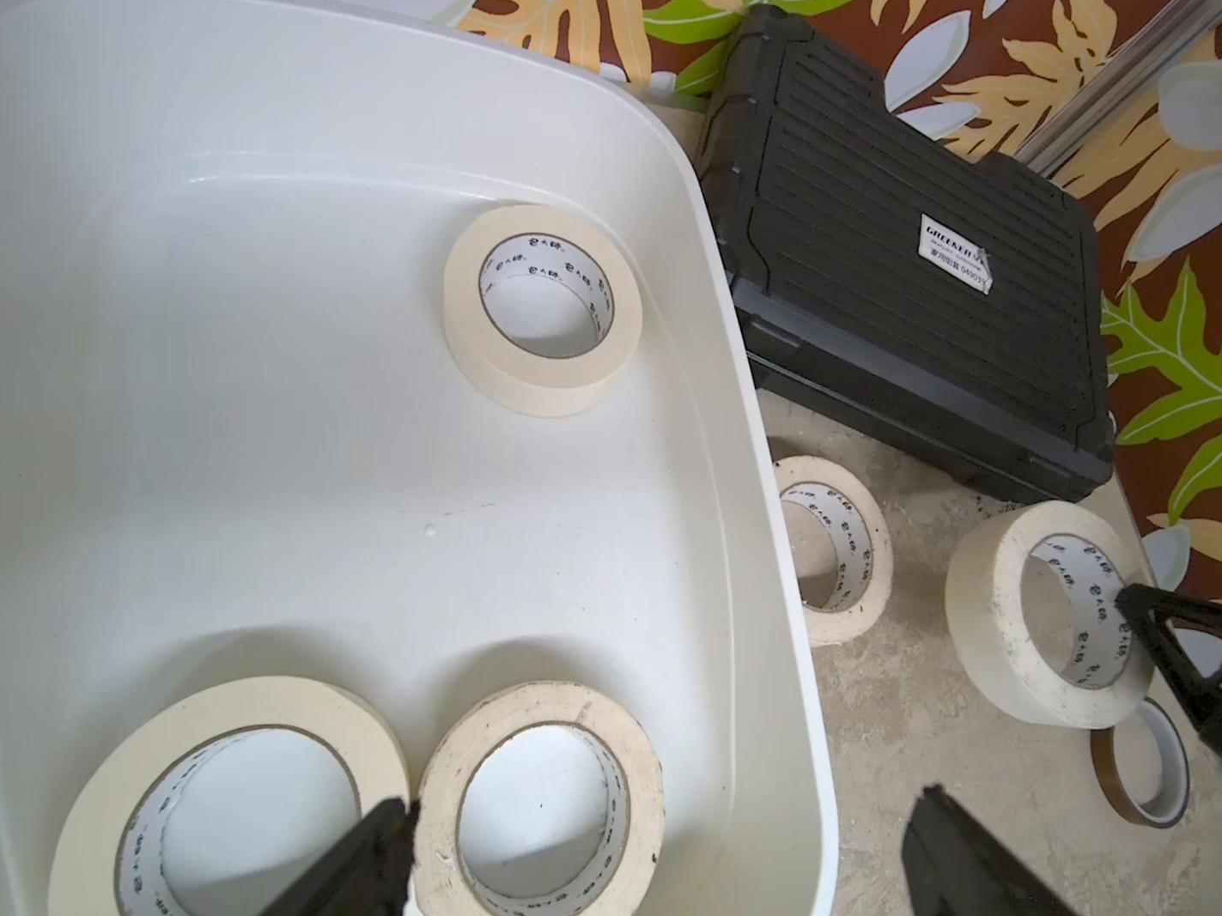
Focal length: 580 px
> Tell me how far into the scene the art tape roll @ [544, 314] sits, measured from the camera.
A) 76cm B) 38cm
B)
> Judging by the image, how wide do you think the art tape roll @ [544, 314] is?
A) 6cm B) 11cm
B)
